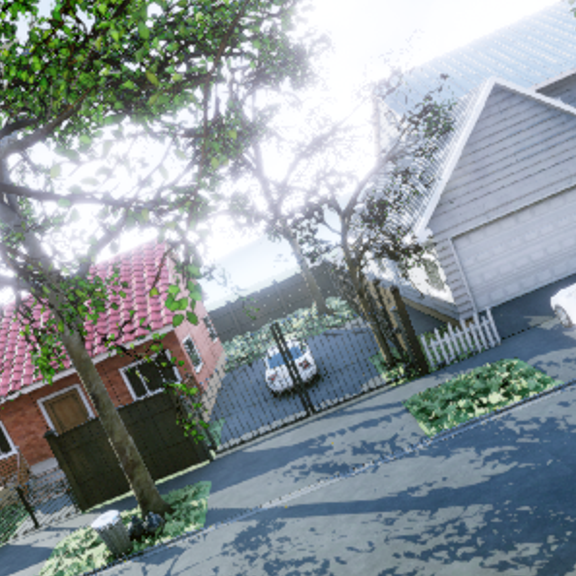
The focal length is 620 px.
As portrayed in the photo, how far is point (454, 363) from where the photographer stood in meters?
17.3

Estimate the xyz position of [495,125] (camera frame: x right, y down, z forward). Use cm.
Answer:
(590, -451, 1879)

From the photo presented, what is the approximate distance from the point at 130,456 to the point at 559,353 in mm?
10565

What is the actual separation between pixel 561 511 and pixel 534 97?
1313cm

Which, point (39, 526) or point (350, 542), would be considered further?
point (39, 526)

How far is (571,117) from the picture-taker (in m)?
18.8

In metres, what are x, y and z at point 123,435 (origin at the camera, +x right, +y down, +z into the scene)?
(-4.02, 3.62, 14.61)

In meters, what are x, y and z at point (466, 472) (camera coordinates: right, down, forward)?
(3.24, 3.40, 11.11)

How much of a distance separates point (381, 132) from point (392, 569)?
91.0ft

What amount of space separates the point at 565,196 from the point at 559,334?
4.95m

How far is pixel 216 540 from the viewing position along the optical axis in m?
12.4

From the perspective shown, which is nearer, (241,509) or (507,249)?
(241,509)

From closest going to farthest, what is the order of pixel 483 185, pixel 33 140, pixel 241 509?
1. pixel 33 140
2. pixel 241 509
3. pixel 483 185

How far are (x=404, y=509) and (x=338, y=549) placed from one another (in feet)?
4.63

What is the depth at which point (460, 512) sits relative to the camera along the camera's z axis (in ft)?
32.2

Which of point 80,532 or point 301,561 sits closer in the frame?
point 301,561

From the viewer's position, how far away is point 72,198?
829 centimetres

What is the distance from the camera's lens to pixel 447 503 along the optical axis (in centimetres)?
1027

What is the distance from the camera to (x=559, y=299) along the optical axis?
16195 mm

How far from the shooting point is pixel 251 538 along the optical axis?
1184 centimetres

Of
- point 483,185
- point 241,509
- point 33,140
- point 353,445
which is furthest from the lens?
point 483,185

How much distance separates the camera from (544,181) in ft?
62.0

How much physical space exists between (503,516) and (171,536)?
7.66 meters
